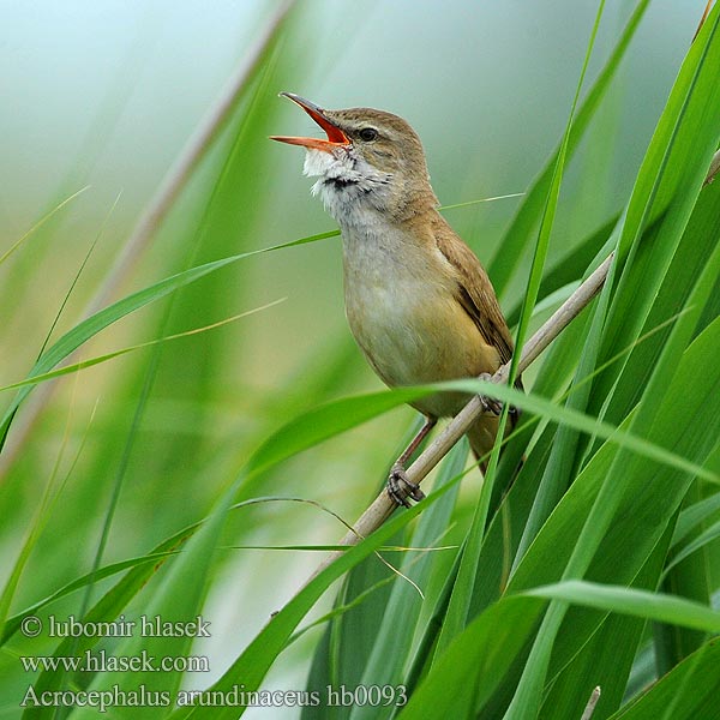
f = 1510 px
Query: please estimate depth for the bird at (403, 269)
A: 0.55 metres
B: 0.15 metres
C: 0.28 metres
Result: A: 0.55 metres
